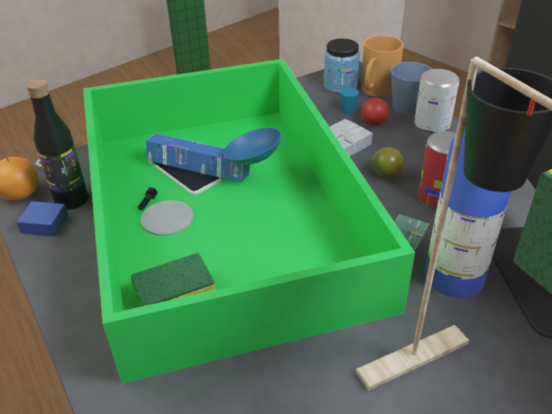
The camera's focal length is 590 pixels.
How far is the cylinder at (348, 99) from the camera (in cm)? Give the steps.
Actual size ~ 5.5 cm
Edges: (348, 114), (349, 88)
Size in pixels = sqrt((349 - 348)**2 + (114 - 88)**2) = 26 px
Distance from the camera = focal length * actual size / size in pixels = 590 * 5.5 / 26 = 124.8 cm
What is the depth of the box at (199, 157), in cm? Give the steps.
Actual size ~ 20.2 cm
Edges: (146, 145), (249, 169)
Size in pixels = sqrt((249 - 146)**2 + (169 - 145)**2) = 106 px
Distance from the camera = focal length * actual size / size in pixels = 590 * 20.2 / 106 = 112.4 cm
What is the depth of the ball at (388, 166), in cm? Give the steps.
Actual size ~ 5.4 cm
Edges: (388, 147), (388, 178)
Size in pixels = 178 - 147 = 31 px
Distance from the camera = focal length * actual size / size in pixels = 590 * 5.4 / 31 = 102.8 cm
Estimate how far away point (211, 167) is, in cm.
108.5
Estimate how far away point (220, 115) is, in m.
1.247
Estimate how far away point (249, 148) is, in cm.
108.3
